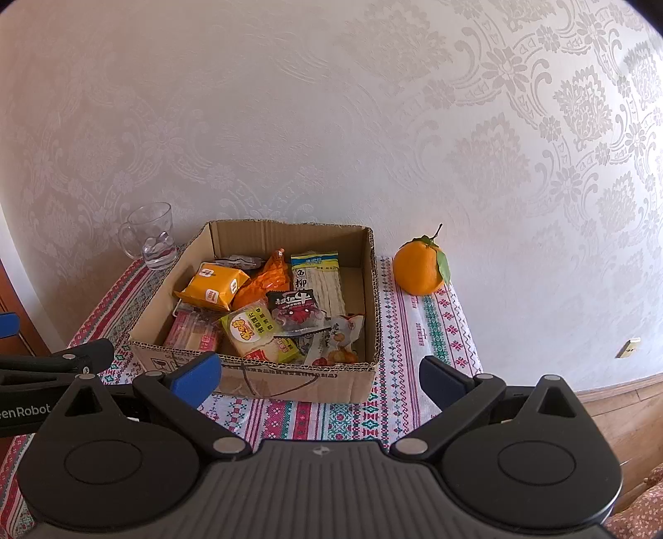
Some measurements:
(1) what is distance of the surface at (x=456, y=254) to the camera
A: 0.506 m
B: 1.422 m
C: 1.008 m
D: 0.714 m
Solution: A
(2) Give me the depth of the desk at (x=431, y=327).
A: 0.395 m
B: 0.704 m
Solution: A
(3) depth from camera for the surface at (x=267, y=103)
A: 1.054 m
B: 0.382 m
C: 0.752 m
D: 0.536 m
Solution: B
(4) Work out how far the cardboard box at (x=298, y=383) is from the camera's viewpoint.
A: 0.267 m
B: 0.565 m
C: 0.126 m
Solution: A
(5) Tell me if the surface at (x=111, y=267) is farther away than the surface at (x=340, y=324).
A: Yes
B: No
Solution: A
(6) Tell me the distance between the desk at (x=431, y=327) and the cardboard box at (x=298, y=383).
A: 0.214 m
B: 0.412 m
Solution: A
(7) Depth to the surface at (x=334, y=291), please.
A: 0.245 m
B: 0.630 m
C: 0.393 m
D: 1.011 m
Solution: C
(8) Looking at this photo, what's the depth of the surface at (x=562, y=190)?
A: 0.684 m
B: 0.407 m
Solution: B
